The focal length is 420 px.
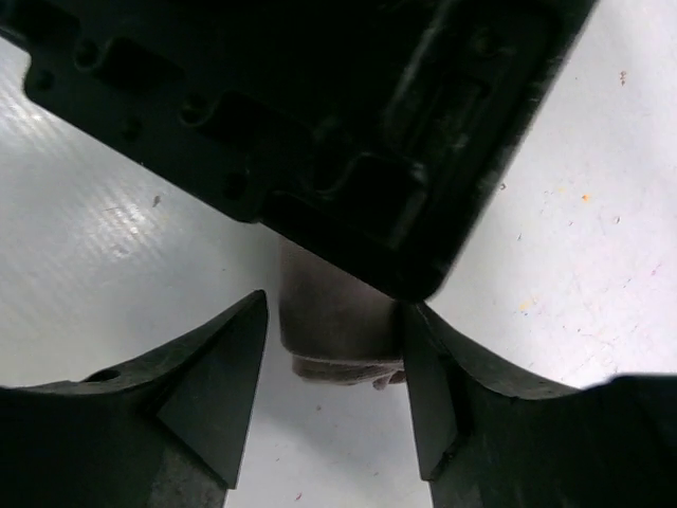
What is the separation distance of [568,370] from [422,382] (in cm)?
14.0

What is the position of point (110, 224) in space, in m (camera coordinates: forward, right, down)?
(0.151, -0.087, -0.010)

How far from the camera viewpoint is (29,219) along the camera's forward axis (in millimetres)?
146

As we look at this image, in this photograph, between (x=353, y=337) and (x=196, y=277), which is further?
(x=196, y=277)

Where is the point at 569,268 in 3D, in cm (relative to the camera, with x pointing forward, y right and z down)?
(19.5, 10.5, 0.8)

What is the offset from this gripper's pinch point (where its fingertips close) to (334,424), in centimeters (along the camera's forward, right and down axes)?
(3.3, 0.0, 5.8)

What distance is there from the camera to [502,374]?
78mm

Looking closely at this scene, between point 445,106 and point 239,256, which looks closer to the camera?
point 445,106

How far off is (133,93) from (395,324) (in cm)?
10.8

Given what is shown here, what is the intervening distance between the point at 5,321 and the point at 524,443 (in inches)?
6.93

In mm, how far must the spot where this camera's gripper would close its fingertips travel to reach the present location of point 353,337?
16

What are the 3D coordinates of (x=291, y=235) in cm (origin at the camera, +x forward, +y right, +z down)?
(6.7, -0.9, -0.3)

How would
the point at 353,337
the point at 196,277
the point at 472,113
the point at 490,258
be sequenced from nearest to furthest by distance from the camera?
the point at 472,113 < the point at 353,337 < the point at 196,277 < the point at 490,258

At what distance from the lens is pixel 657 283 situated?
8.15 inches

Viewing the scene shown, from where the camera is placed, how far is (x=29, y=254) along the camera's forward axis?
0.484ft

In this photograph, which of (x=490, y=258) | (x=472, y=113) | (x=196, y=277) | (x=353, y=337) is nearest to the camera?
(x=472, y=113)

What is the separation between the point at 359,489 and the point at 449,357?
0.136 m

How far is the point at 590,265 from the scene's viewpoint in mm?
197

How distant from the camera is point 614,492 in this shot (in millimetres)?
35

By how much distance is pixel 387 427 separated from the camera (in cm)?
18.8

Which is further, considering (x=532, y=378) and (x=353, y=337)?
(x=353, y=337)

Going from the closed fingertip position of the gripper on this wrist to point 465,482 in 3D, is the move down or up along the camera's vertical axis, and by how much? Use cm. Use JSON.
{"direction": "down", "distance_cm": 2.0}

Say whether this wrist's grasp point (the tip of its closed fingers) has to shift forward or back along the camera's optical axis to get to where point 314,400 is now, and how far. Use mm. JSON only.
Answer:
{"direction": "forward", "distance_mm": 30}

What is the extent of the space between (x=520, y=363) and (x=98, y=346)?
183 millimetres

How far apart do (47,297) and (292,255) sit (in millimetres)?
94

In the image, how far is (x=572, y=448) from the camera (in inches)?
1.58

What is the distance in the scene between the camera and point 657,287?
0.207 metres
